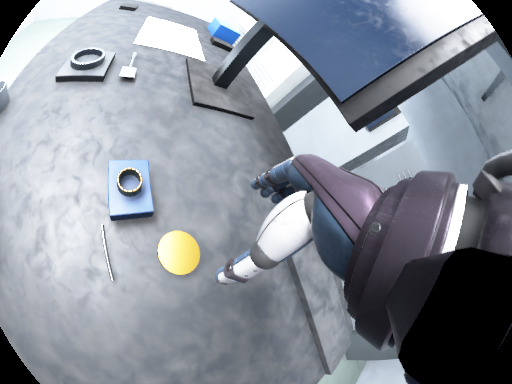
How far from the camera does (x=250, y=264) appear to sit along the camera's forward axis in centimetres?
9.3

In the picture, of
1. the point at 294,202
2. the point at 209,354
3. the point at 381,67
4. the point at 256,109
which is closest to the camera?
the point at 294,202

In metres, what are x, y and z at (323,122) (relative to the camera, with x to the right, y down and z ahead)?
(0.705, -0.726, 1.628)

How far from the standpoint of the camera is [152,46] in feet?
1.250

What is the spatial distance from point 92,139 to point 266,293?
1.476 ft

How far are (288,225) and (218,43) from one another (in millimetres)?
1035

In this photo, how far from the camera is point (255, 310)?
0.282 meters

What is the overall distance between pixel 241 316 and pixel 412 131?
10.894 ft

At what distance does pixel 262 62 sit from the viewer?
6.054ft

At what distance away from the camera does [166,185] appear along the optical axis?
280mm

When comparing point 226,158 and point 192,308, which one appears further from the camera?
point 226,158

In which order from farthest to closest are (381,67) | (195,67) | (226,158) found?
(195,67), (226,158), (381,67)

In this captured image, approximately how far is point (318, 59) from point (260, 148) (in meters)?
0.315

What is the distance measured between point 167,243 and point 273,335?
0.925ft

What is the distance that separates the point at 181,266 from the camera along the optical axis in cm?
23.3

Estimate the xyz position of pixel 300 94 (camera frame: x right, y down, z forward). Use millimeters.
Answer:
(535, -1172, 1822)

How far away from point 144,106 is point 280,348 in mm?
612

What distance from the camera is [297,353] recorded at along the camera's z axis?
0.281 meters

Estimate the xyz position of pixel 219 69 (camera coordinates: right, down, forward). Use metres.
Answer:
(-0.118, -0.395, 0.457)

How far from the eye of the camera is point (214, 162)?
0.374 metres

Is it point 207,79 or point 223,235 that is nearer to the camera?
point 223,235

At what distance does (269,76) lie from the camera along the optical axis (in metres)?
1.778

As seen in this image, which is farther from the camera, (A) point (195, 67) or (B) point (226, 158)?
(A) point (195, 67)
